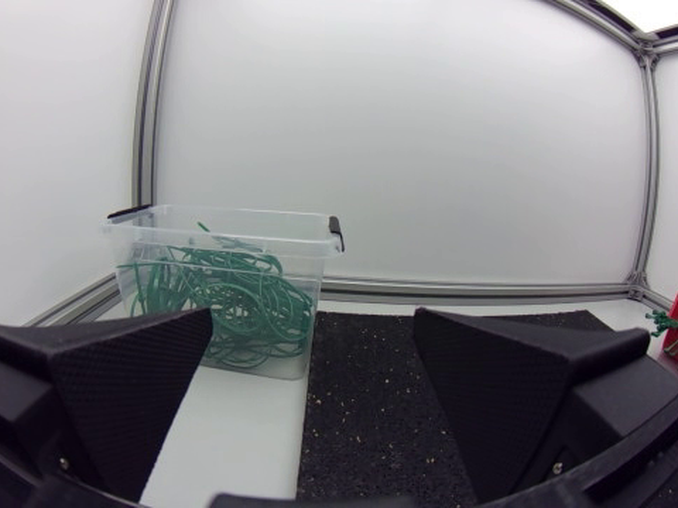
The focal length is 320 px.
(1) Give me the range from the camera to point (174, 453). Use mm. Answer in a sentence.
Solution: Along the camera's viewing axis, point (174, 453) is 217 millimeters out.
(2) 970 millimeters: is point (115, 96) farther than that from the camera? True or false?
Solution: False.
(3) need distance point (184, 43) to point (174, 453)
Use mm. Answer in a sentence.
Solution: The segment joining point (184, 43) and point (174, 453) has a length of 715 millimeters.
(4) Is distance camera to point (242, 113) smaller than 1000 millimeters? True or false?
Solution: True.
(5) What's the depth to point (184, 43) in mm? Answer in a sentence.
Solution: From where the picture was taken, point (184, 43) is about 510 millimeters away.
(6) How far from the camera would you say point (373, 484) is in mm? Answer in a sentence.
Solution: The depth of point (373, 484) is 210 millimeters.
